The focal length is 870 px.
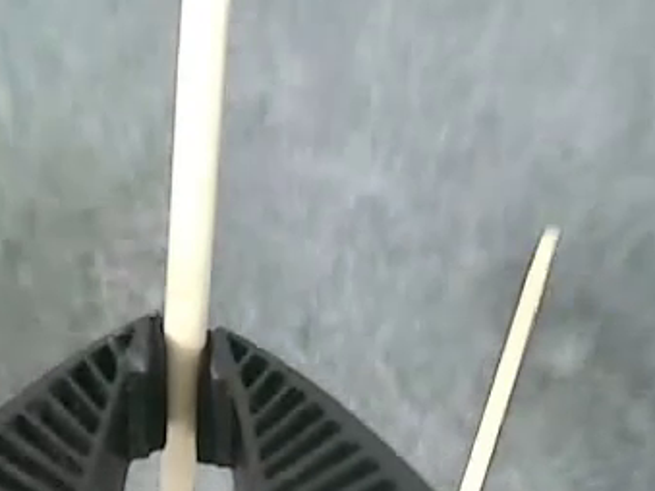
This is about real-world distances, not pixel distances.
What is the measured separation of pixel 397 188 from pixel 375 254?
23 mm

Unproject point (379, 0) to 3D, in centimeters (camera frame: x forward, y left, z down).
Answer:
(29.2, -1.7, -8.2)

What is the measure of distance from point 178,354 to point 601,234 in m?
0.185

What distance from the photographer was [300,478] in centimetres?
10.1

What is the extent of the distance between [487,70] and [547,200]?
0.153 feet

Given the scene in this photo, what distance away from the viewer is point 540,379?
27.1cm

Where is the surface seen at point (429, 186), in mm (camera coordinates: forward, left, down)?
(281, -32, -19)

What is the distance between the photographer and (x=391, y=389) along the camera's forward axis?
268 mm

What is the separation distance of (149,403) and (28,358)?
0.160 meters

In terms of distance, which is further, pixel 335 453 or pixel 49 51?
pixel 49 51

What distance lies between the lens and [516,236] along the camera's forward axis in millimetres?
279

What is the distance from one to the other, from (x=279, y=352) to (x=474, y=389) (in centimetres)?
6.0

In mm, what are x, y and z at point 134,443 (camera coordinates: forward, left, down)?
(117, 26, 27)

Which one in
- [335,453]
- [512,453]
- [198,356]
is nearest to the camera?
[335,453]

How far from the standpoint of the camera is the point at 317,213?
0.909 ft

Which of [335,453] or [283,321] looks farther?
[283,321]

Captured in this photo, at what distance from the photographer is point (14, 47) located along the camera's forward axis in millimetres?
283

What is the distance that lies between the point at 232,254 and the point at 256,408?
159mm

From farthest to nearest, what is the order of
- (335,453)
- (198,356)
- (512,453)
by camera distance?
(512,453)
(198,356)
(335,453)

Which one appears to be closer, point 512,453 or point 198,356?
point 198,356

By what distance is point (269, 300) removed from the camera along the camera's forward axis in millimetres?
271

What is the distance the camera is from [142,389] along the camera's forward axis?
11.7 cm

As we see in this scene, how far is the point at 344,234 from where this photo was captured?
0.907ft
